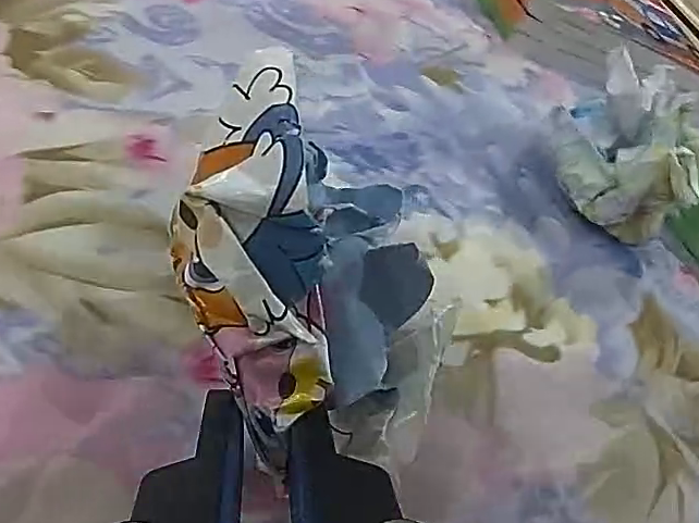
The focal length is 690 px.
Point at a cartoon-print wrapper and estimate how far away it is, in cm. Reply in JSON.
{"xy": [244, 233], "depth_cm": 11.5}
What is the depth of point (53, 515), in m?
0.13
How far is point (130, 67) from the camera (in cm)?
21.7
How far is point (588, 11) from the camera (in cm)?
31.0
